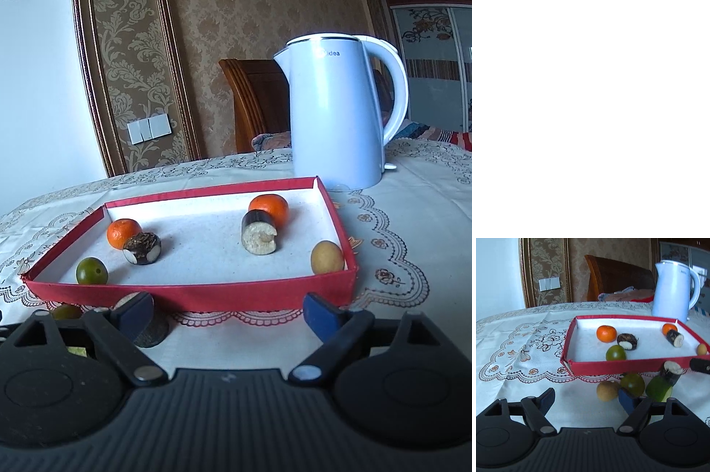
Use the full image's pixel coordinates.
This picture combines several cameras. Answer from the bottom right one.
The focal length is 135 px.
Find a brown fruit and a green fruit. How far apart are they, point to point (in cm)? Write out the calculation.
Brown fruit: pixel (607, 390), depth ≈ 16.0 cm
Green fruit: pixel (615, 353), depth ≈ 21.0 cm
Gap across the image ≈ 5.2 cm
Depth gap = 21.0 - 16.0 = 5.0 cm
Straight-line distance = sqrt(gap across the image^2 + depth gap^2) = sqrt(5.2^2 + 5.0^2) = 7.2 cm
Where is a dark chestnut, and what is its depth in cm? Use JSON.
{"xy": [627, 341], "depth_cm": 25.0}
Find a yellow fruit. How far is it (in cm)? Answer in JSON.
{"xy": [702, 349], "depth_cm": 22.1}
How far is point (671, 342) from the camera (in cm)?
26.7
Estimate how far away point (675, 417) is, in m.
0.061
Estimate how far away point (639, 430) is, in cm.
6.1
